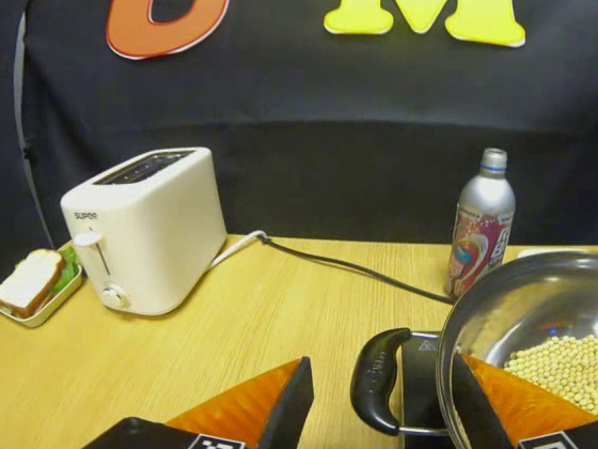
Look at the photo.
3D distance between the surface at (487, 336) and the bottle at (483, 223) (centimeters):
14
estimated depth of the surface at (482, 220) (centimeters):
28
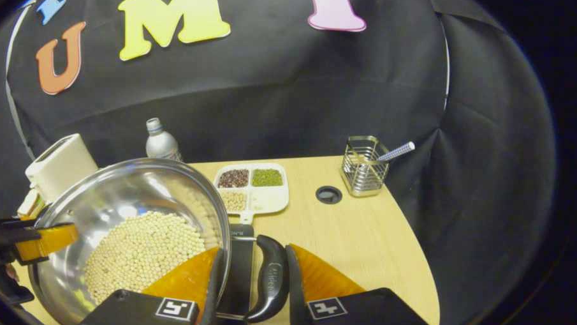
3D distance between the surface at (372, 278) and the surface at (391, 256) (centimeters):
6
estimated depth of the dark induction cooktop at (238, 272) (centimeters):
22
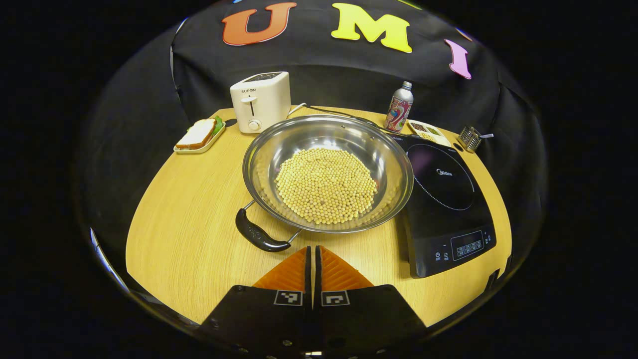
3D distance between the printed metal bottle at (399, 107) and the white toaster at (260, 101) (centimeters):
36
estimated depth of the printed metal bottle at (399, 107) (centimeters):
35
